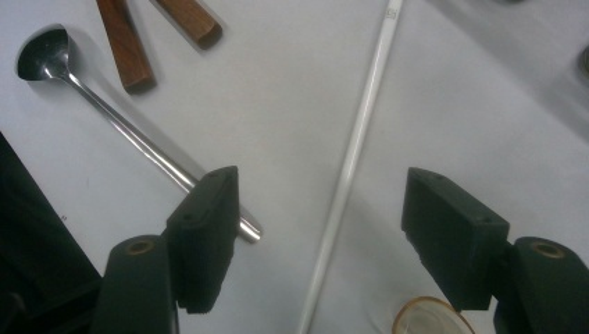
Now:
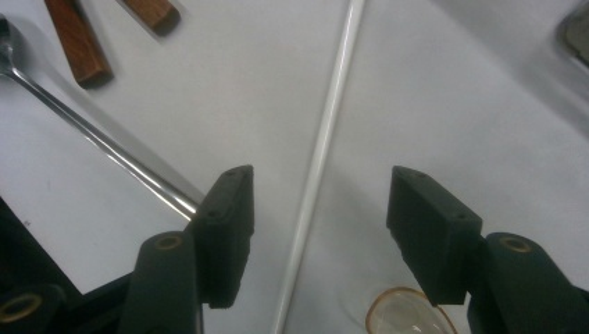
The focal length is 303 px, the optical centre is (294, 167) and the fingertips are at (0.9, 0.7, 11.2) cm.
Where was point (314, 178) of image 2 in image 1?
[344, 187]
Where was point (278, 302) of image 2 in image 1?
[302, 307]
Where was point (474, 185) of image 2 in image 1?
[499, 201]
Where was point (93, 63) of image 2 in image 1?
[140, 70]
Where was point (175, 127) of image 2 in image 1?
[212, 132]
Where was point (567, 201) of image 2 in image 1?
out of view
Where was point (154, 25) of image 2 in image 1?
[199, 39]
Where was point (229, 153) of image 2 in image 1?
[262, 160]
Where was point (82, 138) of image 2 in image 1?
[123, 138]
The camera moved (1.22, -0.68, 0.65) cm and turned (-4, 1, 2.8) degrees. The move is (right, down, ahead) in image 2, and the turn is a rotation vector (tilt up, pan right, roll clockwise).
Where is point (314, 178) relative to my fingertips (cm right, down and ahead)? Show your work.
Match in image 1: (344, 187)
Lens distortion: small
Without the rotation = (344, 187) rotated by (4, -1, -2.8) degrees = (339, 163)
Shift in x = 339 - 314 = 25 px
Pixels from centre = 339 - 294 = 45 px
Depth = (focal length · move right - pixels from centre · move ahead) / shift = (303 · 1.22 - 45 · 0.65) / 25 = (369.66 - 29.25) / 25 = 340.41 / 25 = 13.6 cm
Right of the camera = (x - centre x) · depth / focal length = (314 - 294) · 13.6 / 303 = 0.9 cm
Down from the camera = (y - centre y) · depth / focal length = (178 - 167) · 13.6 / 303 = 0.5 cm
From the fingertips = (right, down, depth) - fingertips = (0.9, 0.5, 13.6) - (0.9, 0.7, 11.2) = (0.0, -0.2, 2.4) cm
Between the fingers? no
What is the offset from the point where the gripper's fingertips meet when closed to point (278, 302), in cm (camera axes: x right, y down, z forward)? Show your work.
Match in image 1: (302, 307)
Lens distortion: small
Without the rotation = (302, 307) rotated by (4, -1, -2.8) degrees = (303, 282)
Shift in x = 303 - 278 = 25 px
Pixels from centre = 303 - 294 = 9 px
Depth = (focal length · move right - pixels from centre · move ahead) / shift = (303 · 1.22 - 9 · 0.65) / 25 = (369.66 - 5.85) / 25 = 363.81 / 25 = 14.6 cm
Right of the camera = (x - centre x) · depth / focal length = (278 - 294) · 14.6 / 303 = -0.8 cm
Down from the camera = (y - centre y) · depth / focal length = (302 - 167) · 14.6 / 303 = 6.5 cm
From the fingertips = (right, down, depth) - fingertips = (-0.8, 6.5, 14.6) - (0.9, 0.7, 11.2) = (-1.7, 5.8, 3.4) cm
Between the fingers? no
